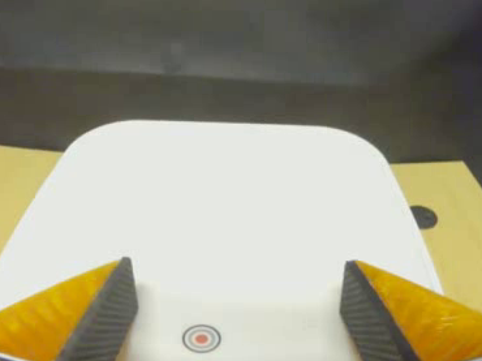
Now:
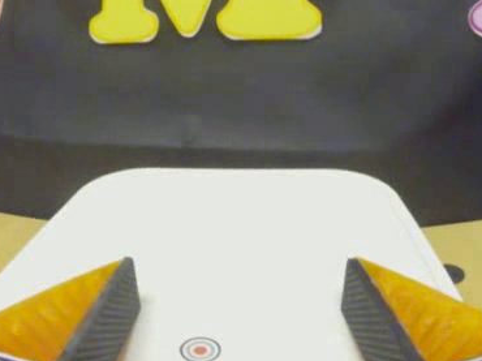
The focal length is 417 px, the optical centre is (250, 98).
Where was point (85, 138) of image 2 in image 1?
[65, 65]
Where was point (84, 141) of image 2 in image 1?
[64, 68]
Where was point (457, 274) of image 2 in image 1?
[429, 217]
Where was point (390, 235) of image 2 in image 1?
[378, 203]
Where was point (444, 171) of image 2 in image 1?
[426, 111]
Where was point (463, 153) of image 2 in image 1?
[444, 95]
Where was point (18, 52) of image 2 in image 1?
out of view
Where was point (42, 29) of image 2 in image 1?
out of view
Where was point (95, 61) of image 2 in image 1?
out of view
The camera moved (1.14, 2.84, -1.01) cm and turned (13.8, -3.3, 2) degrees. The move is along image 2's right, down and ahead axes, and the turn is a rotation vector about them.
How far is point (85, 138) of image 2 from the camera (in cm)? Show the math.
Match in image 1: (65, 65)
Lens distortion: too large to triangulate
Depth by eye ≈ 63.4 cm
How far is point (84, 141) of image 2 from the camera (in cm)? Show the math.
Match in image 1: (64, 68)
Lens distortion: too large to triangulate
Depth by eye ≈ 63.5 cm
